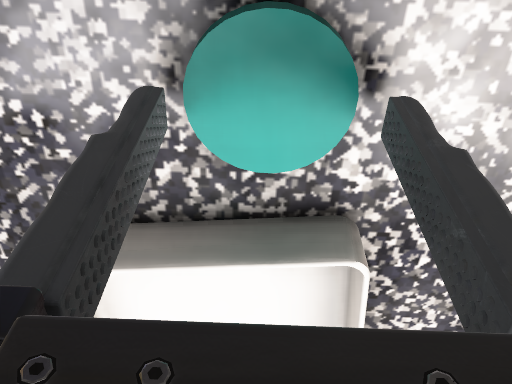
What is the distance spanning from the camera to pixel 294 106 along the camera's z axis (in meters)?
0.174

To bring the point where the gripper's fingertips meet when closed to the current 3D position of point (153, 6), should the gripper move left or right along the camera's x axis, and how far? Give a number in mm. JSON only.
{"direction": "left", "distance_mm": 45}

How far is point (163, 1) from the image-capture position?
162 millimetres

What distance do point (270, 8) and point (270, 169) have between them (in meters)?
0.066

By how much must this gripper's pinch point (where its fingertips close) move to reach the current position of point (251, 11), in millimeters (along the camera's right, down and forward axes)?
(-9, -33, -12)

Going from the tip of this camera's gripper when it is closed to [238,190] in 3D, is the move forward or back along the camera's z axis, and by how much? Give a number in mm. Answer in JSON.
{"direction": "forward", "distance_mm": 45}

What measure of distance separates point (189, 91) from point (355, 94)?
64 mm

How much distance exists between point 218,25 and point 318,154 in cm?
6.6

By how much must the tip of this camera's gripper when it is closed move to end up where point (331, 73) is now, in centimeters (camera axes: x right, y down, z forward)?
(2.1, -1.5, 0.0)

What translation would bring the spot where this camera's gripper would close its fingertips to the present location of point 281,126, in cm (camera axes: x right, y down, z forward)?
(0.3, 0.3, 1.4)

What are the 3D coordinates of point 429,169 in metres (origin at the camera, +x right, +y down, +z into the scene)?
(0.047, -0.006, 0.121)

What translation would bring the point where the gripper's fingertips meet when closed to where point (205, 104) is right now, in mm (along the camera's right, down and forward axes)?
(-27, -5, 9)

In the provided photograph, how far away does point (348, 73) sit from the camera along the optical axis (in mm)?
166

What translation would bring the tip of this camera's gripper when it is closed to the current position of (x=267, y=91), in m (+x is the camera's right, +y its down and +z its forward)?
(-0.003, -0.009, 0.005)

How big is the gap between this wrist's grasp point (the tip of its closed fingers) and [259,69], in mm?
17

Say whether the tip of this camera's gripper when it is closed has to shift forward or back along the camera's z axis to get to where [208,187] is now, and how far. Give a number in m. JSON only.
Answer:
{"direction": "forward", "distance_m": 0.044}

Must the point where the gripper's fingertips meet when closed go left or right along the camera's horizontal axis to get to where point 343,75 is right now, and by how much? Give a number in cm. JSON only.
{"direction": "right", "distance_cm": 2.6}

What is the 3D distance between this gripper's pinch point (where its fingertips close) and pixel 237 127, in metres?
0.021

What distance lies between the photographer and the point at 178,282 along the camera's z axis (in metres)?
0.243

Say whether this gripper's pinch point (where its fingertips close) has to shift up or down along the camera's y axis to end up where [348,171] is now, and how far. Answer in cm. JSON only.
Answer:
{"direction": "down", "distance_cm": 2.0}
